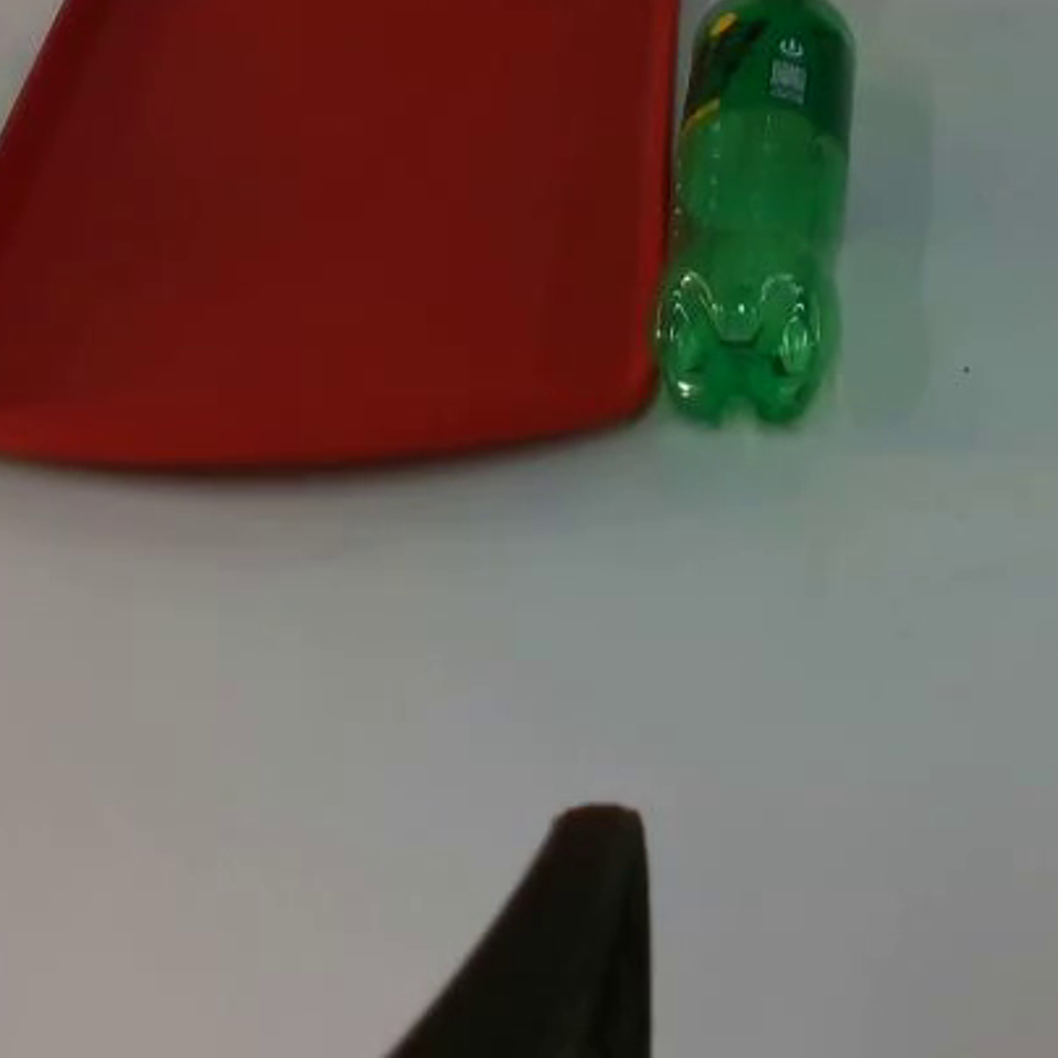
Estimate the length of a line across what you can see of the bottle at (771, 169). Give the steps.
True span ≈ 5.7 cm
Edge pixels: (676, 164), (843, 174)
Apparent span = sqrt((843 - 676)^2 + (174 - 164)^2) = 167 px
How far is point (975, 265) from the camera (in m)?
0.56
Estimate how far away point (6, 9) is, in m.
0.69
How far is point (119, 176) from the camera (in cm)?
61.5
